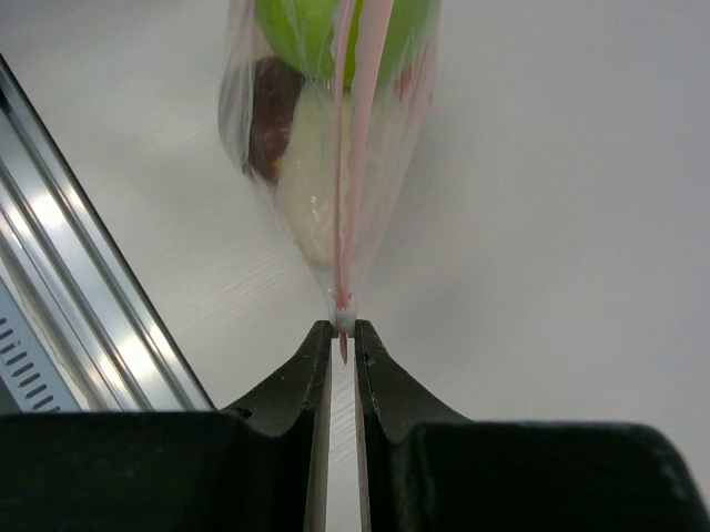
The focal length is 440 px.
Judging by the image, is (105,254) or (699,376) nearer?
(105,254)

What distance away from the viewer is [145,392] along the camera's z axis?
37.2 centimetres

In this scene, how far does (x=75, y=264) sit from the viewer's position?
0.375m

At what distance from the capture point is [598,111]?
1.452 ft

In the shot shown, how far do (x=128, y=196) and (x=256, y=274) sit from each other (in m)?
0.134

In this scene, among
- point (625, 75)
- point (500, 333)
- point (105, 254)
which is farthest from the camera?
point (625, 75)

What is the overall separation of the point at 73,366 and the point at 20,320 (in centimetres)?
5.9

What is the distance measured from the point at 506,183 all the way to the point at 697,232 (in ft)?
0.691

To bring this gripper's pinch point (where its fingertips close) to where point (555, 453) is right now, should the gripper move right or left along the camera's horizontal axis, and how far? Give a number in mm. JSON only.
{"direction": "right", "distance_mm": 19}

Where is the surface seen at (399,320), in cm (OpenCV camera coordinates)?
(4.1, 4.7, 40.1)

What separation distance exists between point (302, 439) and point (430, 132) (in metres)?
0.397

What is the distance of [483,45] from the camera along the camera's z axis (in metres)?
0.435

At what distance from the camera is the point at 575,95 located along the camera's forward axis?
441mm

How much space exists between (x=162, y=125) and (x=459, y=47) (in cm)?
29.8

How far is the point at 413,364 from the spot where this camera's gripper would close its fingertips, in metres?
0.264

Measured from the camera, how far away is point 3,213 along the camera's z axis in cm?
37.1

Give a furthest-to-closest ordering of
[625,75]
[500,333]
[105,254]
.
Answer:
[625,75], [500,333], [105,254]

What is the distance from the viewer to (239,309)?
38.7 cm

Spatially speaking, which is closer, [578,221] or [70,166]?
[70,166]

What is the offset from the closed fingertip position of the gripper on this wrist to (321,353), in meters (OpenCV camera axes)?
(-0.005, 0.002, -0.036)

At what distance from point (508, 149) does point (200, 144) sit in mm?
295

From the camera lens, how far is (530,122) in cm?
43.3

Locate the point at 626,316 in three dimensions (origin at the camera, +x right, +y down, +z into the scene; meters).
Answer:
(0.269, 0.046, 0.426)

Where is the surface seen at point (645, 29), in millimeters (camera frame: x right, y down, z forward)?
(309, -256, 457)

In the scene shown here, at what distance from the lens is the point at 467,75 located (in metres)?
0.430

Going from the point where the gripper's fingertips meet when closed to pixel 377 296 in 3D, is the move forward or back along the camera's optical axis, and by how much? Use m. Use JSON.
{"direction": "forward", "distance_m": 0.252}
